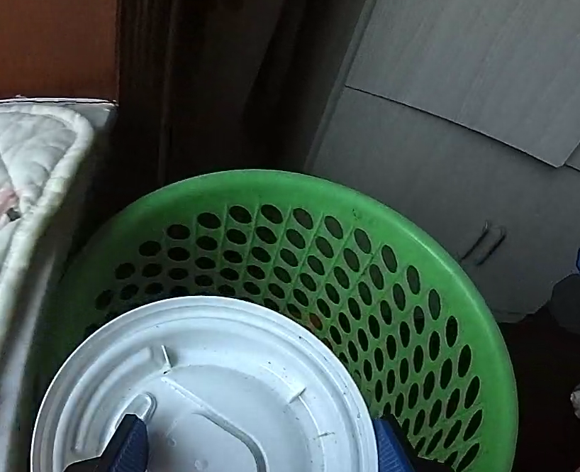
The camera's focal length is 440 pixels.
- Could you estimate how far the spot at x=74, y=167 is from the camera?
- 20.1 centimetres
- Do you think the spot at x=244, y=375 or the spot at x=547, y=24 is closer to the camera?
- the spot at x=244, y=375
- How far would I have to move to get from the spot at x=74, y=167 to the spot at x=89, y=375 in a straight line?
- 13.0 centimetres
- Can you tell how far the spot at x=89, y=375 is from the camera?
- 10.8 centimetres
- How far is the spot at x=98, y=29 away from the spot at x=459, y=351?
- 30.9 centimetres
- Relative to the camera, is the spot at x=98, y=29 farther off than the spot at x=417, y=337? True or false?
- false
- What distance separates the spot at x=459, y=351 from the camera?
- 27.8 centimetres
